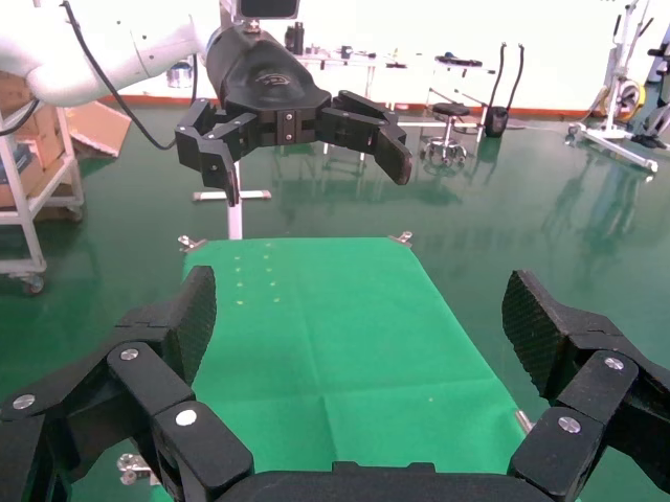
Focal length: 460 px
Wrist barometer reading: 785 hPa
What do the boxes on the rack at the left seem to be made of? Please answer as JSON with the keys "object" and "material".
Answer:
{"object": "boxes on the rack", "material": "cardboard"}
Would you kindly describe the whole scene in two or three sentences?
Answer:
Black gripper fingers frame a surface covered in green cloth, which has a few small pale bits scattered near its far left corner. Beyond it, a white robot arm holds another black gripper. The room behind has a shiny green floor, a rack with boxes on the left, and a stool, tables and wheeled stands towards the back.
How far into the scene is the green cloth at pixel x=349, y=335, counting from the camera? I need it in centimeters. Roughly is fine.
Answer:
87 cm or so.
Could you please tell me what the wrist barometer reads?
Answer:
The wrist barometer reads 785 hPa.
The spot at pixel x=8, y=273 is how far from the camera? I need it in centimeters. Roughly is fine.
Answer:
126 cm or so.
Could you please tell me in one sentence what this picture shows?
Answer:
It shows a robot's view over a cloth-covered work surface in a workshop-like room, with black gripper fingers in the foreground and another robot arm with a gripper on the far side.
